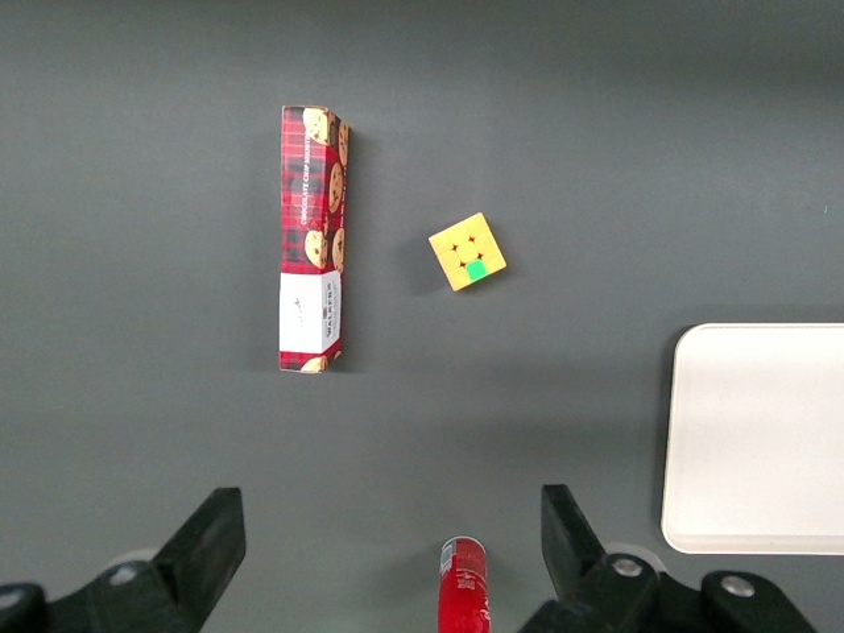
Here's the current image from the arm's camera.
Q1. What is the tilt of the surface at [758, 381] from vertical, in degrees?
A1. 88

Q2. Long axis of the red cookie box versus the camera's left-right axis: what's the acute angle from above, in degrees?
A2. 86

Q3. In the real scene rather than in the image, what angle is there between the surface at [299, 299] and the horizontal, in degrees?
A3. 2

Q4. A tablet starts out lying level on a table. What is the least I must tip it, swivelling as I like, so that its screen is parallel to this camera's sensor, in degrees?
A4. 8

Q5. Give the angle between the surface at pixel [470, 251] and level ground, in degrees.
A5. 4

